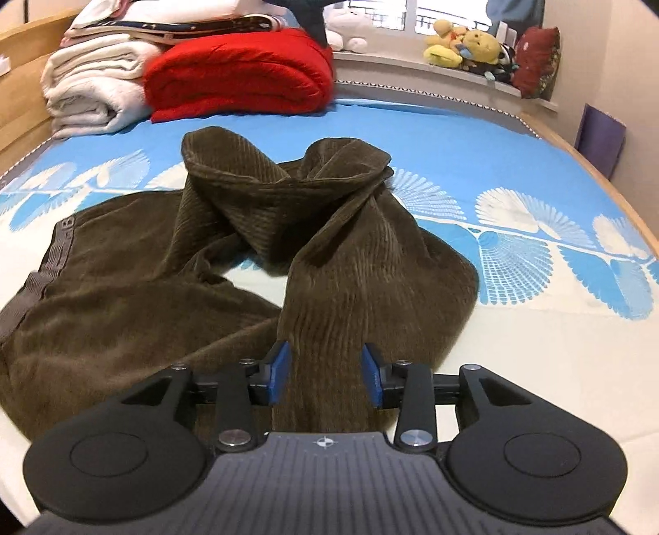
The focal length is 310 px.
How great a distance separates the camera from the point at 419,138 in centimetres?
68.4

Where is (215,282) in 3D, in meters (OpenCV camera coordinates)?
(-0.121, 0.007, 0.321)

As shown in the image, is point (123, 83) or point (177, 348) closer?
point (177, 348)

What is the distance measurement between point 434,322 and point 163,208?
405mm

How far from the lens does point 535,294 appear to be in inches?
13.17

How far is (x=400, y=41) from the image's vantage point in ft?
3.528

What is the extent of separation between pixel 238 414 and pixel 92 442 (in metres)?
0.037

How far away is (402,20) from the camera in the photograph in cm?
144.4

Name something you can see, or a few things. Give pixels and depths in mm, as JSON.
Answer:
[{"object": "pants", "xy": [172, 296], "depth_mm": 297}, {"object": "folded red blanket", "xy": [239, 78], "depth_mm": 681}]

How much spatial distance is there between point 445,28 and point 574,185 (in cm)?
97.5

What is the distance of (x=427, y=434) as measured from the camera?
2.27 inches

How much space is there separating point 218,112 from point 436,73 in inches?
34.24

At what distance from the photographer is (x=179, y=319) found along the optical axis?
0.919 ft

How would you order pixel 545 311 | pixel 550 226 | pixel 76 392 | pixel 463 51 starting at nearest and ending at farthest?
pixel 76 392 → pixel 545 311 → pixel 550 226 → pixel 463 51

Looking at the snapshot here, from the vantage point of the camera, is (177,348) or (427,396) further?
(177,348)

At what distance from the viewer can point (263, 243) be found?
13.02 inches

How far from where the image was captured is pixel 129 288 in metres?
0.300

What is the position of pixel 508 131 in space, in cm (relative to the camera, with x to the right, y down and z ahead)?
(61.9, -49.5, 83.1)
